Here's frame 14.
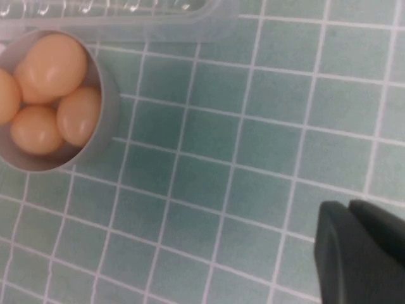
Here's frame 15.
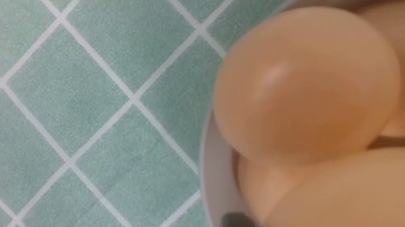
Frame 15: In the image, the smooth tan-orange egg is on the right.
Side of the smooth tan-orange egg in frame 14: left.
